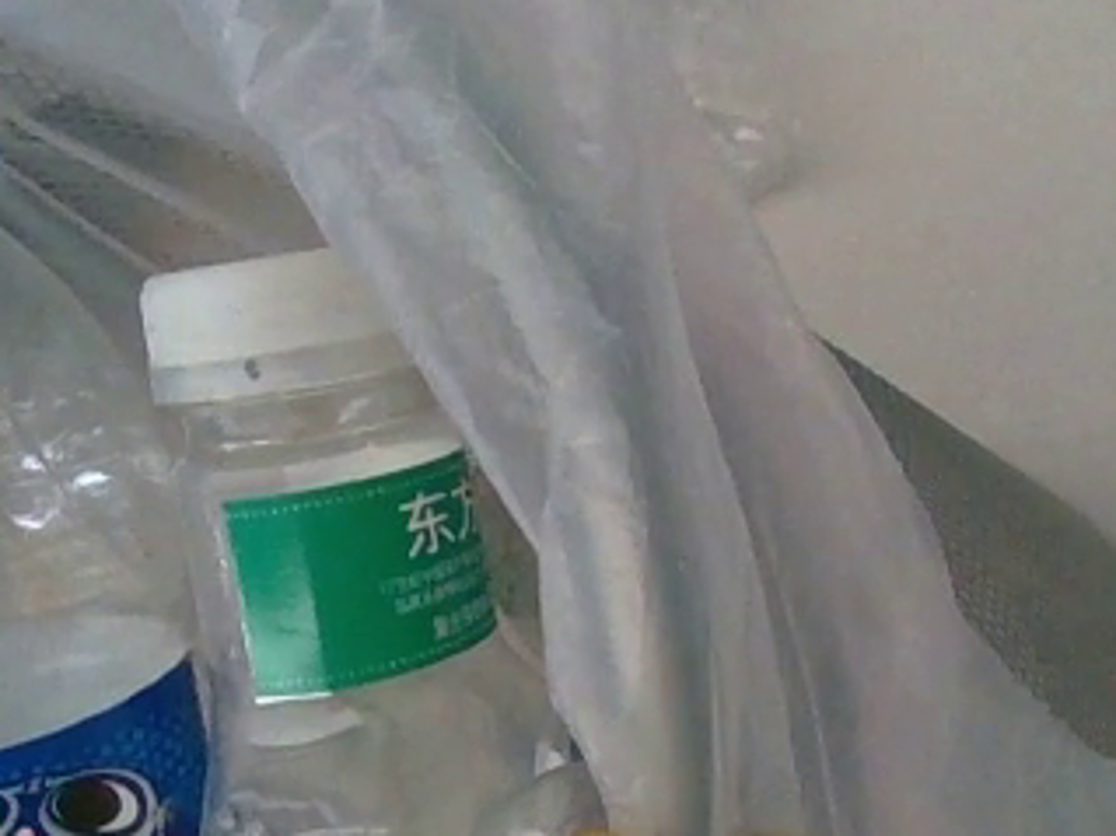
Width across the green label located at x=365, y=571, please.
3.3 cm
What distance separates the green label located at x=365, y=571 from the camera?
18.6 cm
